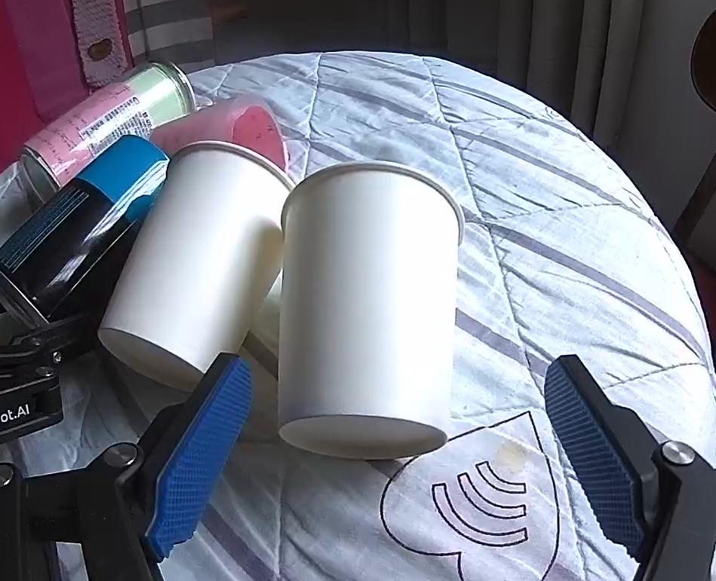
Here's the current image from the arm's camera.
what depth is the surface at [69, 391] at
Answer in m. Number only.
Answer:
0.190
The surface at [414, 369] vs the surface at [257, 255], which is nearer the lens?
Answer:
surface at [414, 369]
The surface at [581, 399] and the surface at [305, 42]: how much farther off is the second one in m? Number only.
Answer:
1.188
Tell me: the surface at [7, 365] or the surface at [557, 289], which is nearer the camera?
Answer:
surface at [7, 365]
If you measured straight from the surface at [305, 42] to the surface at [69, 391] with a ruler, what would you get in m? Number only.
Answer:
1.355
